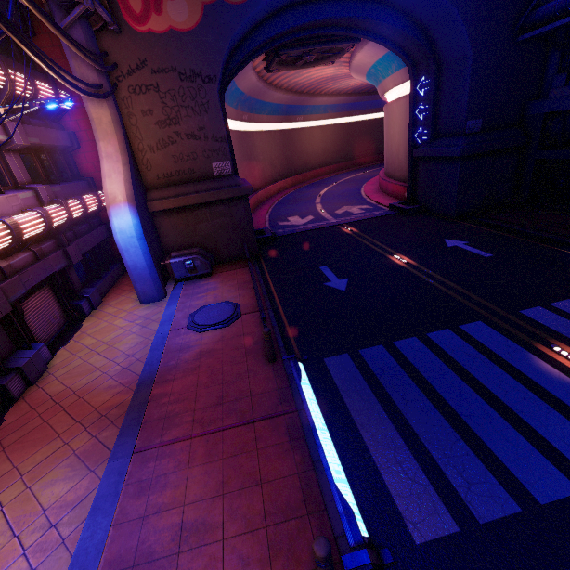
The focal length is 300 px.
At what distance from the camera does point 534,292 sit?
10.1m

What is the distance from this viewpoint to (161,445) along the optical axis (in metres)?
6.45

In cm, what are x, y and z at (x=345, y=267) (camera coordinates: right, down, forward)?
(290, -82, 1427)

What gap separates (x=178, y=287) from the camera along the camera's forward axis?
14.5 meters

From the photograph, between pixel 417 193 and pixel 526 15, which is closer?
pixel 526 15

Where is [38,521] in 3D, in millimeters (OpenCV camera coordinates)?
(-4498, 4311, 5331)

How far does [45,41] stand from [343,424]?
20.2m

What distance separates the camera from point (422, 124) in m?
20.2

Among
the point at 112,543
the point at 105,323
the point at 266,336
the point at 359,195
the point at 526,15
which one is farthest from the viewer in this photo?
the point at 359,195

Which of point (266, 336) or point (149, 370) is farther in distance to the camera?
point (149, 370)

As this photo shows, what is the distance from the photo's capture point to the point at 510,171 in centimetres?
1808

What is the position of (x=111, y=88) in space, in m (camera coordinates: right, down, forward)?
(-7.22, -8.18, 12.34)

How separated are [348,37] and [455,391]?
858 inches

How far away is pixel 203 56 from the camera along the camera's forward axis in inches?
528

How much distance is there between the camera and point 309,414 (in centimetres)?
664

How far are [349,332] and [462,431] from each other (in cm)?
409

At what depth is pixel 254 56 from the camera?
17.6 metres

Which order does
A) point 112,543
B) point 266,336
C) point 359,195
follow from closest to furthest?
1. point 112,543
2. point 266,336
3. point 359,195

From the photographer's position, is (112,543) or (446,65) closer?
(112,543)

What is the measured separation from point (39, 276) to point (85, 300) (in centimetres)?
280

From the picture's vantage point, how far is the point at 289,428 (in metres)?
6.39

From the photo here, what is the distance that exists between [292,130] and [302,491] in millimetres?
46584

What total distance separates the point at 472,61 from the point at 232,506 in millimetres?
21604
